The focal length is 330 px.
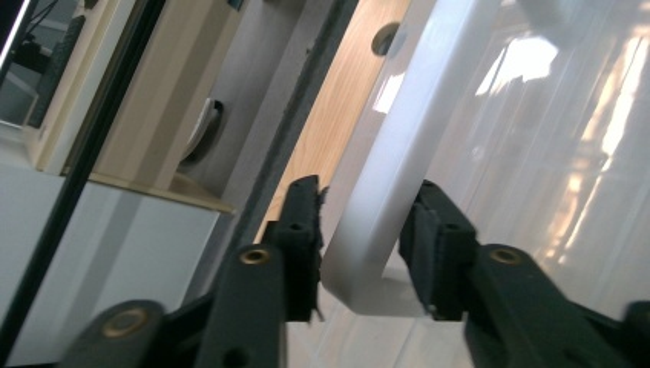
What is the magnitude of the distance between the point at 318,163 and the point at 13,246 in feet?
3.79

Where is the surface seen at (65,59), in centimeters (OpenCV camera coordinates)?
(-92.9, -44.4, 117.6)

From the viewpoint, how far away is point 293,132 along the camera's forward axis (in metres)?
1.50

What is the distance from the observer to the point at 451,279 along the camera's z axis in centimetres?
7.6

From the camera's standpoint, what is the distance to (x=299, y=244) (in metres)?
0.08

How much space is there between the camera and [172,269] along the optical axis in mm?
1416

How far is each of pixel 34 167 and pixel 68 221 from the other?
337mm

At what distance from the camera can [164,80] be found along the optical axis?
1217mm

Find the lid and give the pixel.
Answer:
[384,200]

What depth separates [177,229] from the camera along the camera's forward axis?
4.543 ft

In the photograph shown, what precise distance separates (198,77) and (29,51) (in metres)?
0.76

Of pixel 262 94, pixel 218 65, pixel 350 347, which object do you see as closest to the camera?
pixel 350 347

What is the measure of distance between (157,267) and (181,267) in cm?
10.5

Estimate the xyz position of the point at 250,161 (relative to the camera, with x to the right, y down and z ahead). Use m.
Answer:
(-0.355, -0.103, 1.574)

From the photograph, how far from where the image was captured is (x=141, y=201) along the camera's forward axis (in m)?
1.25

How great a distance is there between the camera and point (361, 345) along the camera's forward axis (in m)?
0.34

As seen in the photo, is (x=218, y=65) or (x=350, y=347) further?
(x=218, y=65)

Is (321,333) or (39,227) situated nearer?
(321,333)
